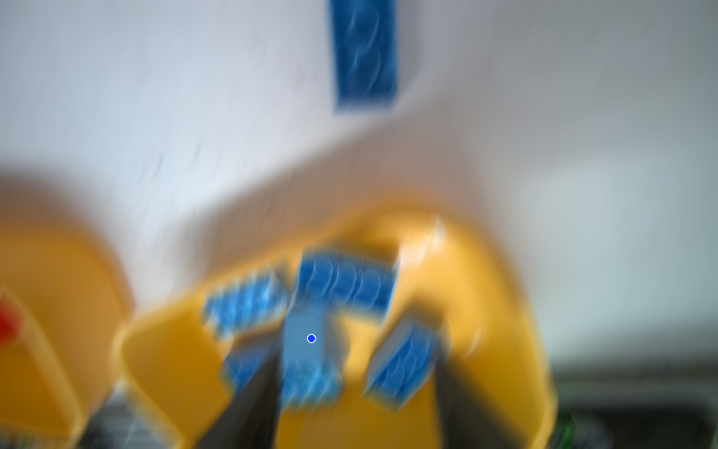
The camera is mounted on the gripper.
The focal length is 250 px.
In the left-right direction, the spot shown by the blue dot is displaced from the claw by 3.0 centimetres to the left.
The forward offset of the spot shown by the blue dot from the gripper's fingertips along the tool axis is 6.0 centimetres.
